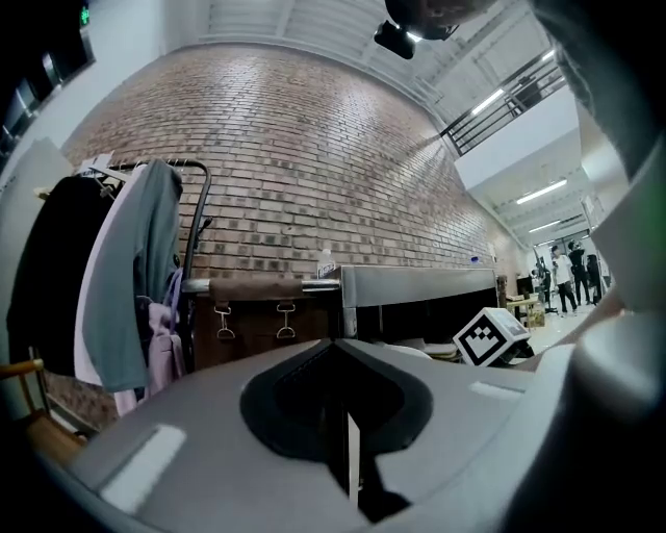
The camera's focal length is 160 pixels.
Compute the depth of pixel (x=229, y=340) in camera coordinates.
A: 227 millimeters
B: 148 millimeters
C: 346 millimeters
A
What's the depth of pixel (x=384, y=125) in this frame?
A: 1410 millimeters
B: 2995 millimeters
A
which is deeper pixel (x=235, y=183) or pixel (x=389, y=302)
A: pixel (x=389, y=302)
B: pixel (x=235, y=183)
B
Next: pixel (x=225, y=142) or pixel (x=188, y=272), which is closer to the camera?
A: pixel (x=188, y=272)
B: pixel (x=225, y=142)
A
